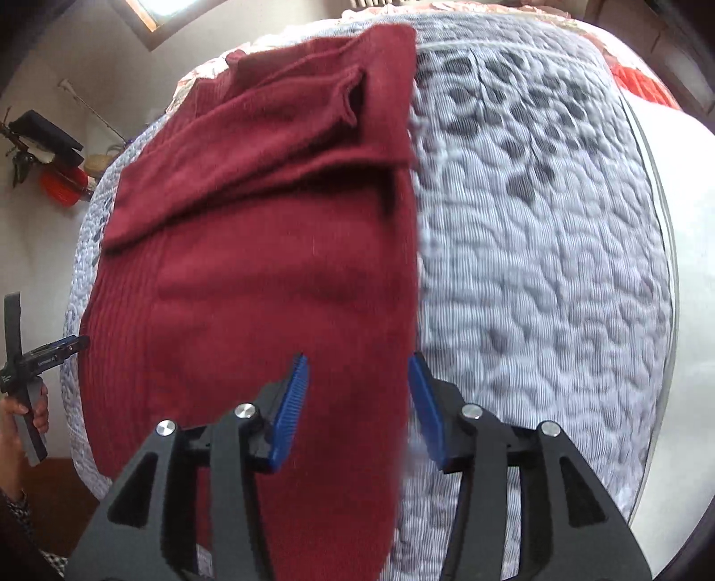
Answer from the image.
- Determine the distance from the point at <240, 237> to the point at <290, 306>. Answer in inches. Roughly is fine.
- 3 in
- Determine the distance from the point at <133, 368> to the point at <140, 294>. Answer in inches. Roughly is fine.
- 4 in
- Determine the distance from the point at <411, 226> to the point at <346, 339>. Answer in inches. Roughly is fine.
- 3 in
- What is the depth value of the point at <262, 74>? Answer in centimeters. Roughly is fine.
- 22 cm
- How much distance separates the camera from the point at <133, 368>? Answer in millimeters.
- 232 mm
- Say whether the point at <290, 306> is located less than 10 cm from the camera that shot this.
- no
